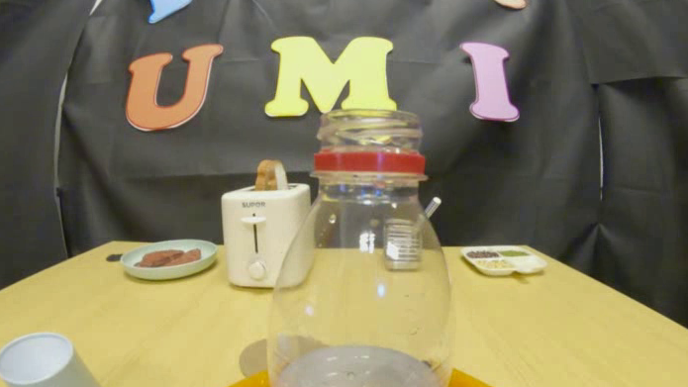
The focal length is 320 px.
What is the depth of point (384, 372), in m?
0.086
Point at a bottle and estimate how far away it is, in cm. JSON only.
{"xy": [360, 297], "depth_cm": 8.5}
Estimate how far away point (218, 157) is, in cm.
73.6
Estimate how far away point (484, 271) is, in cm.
53.4
